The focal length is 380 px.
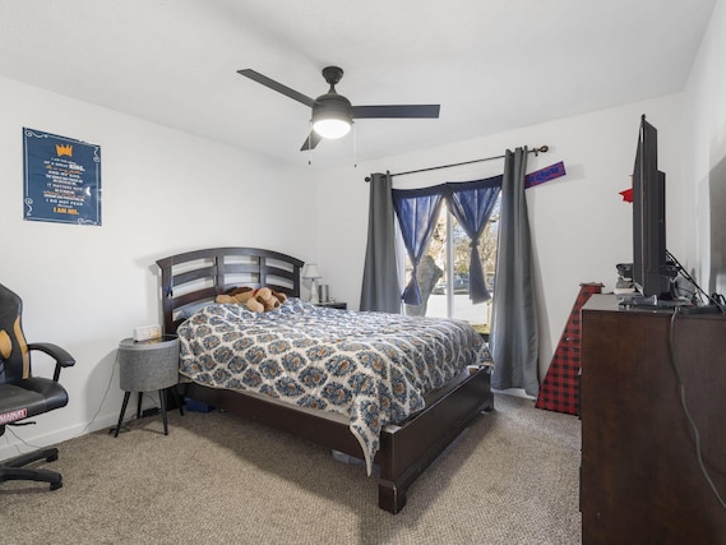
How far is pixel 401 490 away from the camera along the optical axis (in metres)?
1.98

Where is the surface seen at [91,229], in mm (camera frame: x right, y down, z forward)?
(-2184, -349, 2907)

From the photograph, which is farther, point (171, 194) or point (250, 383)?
point (171, 194)

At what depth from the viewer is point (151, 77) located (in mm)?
2560

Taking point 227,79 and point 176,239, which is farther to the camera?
point 176,239

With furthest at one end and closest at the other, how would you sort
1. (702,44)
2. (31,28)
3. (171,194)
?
(171,194), (702,44), (31,28)

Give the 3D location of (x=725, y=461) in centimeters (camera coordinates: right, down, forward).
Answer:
(129, 68, 141)

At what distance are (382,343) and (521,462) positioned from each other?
3.98ft

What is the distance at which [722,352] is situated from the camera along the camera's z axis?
4.69 feet

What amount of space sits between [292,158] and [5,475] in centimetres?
377

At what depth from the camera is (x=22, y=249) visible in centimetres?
254

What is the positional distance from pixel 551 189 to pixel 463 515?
2912mm

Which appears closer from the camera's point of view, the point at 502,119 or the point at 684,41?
the point at 684,41

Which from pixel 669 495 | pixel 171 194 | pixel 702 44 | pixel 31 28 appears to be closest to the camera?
pixel 669 495

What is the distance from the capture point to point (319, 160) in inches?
182

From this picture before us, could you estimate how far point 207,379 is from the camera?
2844 millimetres

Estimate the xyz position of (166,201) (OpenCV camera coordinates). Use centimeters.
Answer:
(-184, -67, 341)

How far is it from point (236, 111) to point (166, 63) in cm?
79

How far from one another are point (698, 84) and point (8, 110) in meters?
4.63

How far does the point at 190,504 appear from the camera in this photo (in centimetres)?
197

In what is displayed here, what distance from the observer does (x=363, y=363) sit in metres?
2.09

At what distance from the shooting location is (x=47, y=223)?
2.67 metres

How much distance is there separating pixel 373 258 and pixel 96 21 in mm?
3266
